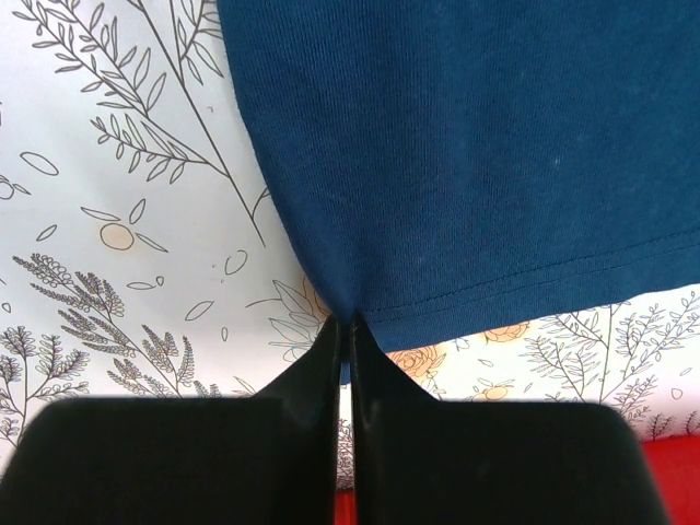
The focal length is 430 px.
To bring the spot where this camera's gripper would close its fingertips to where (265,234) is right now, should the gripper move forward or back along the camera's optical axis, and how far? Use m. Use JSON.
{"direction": "back", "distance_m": 0.023}

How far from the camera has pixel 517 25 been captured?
0.096 metres

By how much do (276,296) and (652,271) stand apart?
5.07 inches

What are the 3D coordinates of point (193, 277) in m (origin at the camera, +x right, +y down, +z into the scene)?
(-0.049, 0.003, 0.134)

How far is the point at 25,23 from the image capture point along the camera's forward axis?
8.8cm

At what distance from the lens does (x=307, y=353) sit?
0.106 m

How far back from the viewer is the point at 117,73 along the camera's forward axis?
3.75 inches

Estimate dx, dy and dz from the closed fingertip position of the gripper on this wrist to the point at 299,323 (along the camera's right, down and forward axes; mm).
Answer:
(-17, 0, 2)

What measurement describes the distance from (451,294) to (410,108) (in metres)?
0.065

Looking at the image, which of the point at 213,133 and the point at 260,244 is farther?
the point at 260,244

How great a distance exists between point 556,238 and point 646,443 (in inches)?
6.69

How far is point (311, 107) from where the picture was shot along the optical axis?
0.341 ft

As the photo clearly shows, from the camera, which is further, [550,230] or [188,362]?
[188,362]

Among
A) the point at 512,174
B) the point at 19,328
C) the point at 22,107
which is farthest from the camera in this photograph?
the point at 19,328

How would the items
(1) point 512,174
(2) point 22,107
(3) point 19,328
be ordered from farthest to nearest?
(3) point 19,328 → (1) point 512,174 → (2) point 22,107

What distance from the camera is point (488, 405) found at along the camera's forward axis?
0.110 ft

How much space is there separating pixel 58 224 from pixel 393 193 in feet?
0.306

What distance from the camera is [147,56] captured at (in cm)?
9.4

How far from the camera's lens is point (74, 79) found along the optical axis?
95mm

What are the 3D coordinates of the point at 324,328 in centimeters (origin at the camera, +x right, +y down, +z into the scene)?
(-0.8, 1.8, 12.8)

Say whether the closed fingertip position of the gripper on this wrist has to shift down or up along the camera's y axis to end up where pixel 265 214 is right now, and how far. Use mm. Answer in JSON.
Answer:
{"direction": "up", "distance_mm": 34}

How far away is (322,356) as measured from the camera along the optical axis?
10.4 centimetres

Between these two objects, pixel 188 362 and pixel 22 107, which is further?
pixel 188 362

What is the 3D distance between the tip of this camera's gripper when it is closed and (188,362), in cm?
6.2

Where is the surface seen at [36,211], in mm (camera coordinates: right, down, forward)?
(-85, -15, 115)

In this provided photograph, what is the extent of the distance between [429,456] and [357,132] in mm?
92
